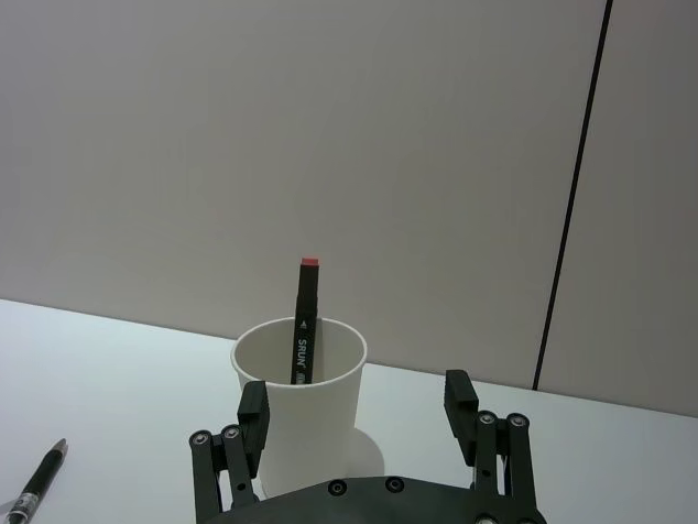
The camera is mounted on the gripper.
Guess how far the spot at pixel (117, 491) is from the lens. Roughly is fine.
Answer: The depth is 307 mm.
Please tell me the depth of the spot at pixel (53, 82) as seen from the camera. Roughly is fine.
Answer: I'd estimate 449 mm.
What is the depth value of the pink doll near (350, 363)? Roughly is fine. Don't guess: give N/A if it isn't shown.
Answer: N/A
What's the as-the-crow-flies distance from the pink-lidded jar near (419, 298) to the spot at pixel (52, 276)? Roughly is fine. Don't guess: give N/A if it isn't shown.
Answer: N/A
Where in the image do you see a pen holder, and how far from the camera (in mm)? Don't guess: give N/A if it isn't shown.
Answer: (300, 405), 257 mm
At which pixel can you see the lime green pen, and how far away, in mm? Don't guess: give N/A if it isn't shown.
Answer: N/A
